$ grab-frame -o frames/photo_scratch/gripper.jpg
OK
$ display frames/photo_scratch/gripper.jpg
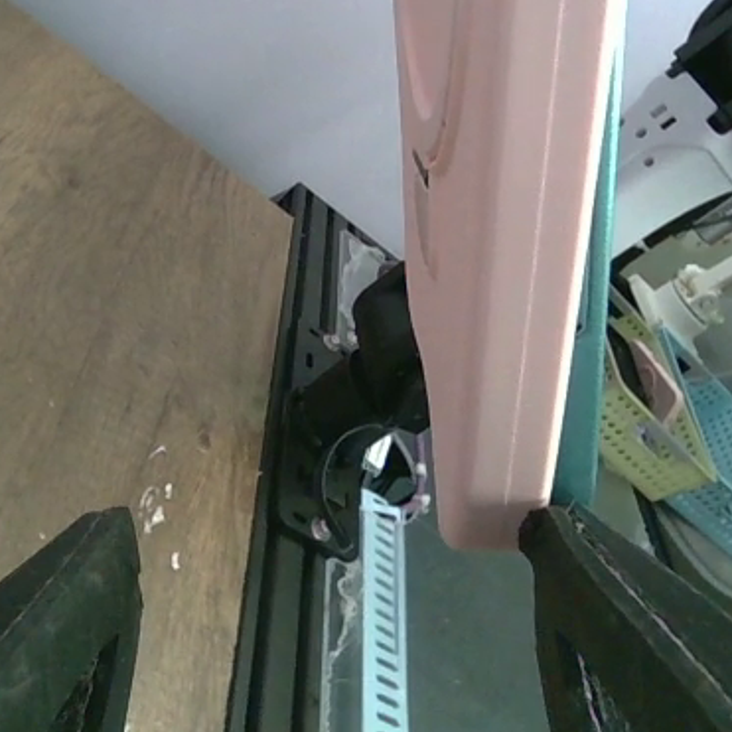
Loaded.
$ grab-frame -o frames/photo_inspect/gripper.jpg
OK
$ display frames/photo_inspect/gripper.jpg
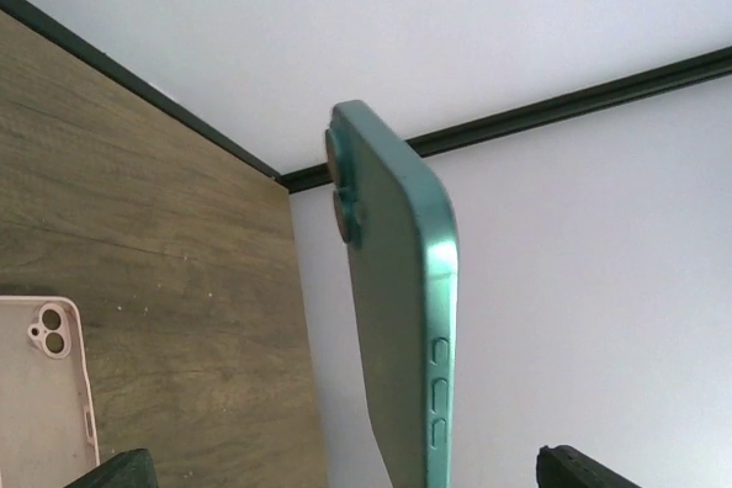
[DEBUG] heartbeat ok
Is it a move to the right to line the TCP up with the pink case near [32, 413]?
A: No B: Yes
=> A
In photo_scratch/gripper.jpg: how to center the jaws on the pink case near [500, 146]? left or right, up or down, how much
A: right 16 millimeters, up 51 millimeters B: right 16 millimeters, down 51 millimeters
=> A
